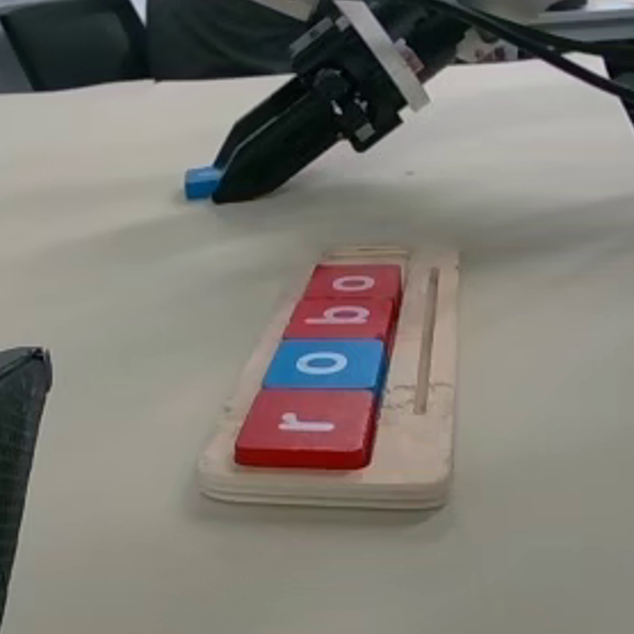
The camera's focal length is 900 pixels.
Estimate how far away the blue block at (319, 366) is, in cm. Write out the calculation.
Physical size ~ 3.2 cm
Edges: (270, 366), (384, 366)
Size in the image = 384 - 270 = 114 px
Depth = focal length * physical size / size in the image = 900 * 3.2 / 114 = 25.3 cm
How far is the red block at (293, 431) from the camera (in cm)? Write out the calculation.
Physical size ~ 3.2 cm
Edges: (242, 431), (372, 431)
Size in the image = 372 - 242 = 130 px
Depth = focal length * physical size / size in the image = 900 * 3.2 / 130 = 22.2 cm
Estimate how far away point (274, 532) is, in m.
0.205
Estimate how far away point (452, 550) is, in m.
0.194
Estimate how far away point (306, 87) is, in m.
0.410
